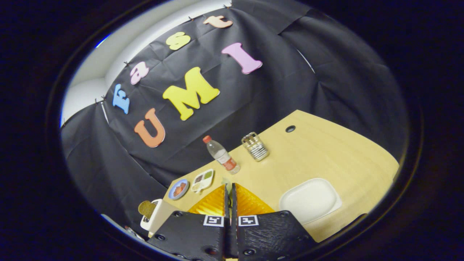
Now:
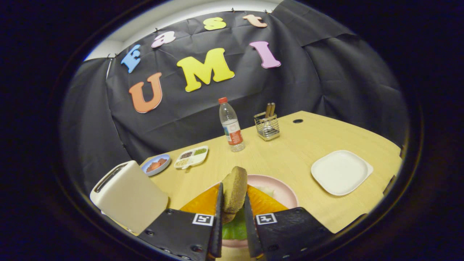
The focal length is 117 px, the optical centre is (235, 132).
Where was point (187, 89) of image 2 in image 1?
[182, 118]
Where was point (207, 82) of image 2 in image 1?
[197, 106]
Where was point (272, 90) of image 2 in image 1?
[263, 93]
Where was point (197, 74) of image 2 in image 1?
[185, 102]
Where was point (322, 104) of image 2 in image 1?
[320, 91]
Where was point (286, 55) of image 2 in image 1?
[266, 49]
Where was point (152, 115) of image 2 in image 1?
[163, 147]
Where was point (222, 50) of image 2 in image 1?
[197, 69]
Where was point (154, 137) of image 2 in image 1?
[172, 163]
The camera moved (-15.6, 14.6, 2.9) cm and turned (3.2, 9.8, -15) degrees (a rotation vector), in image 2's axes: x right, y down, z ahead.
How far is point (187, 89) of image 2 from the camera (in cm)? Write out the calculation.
Match in image 1: (182, 118)
Lens distortion: too large to triangulate
Depth ≈ 71.8 cm
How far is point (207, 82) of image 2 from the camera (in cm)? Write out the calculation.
Match in image 1: (197, 106)
Lens distortion: too large to triangulate
Depth ≈ 72.7 cm
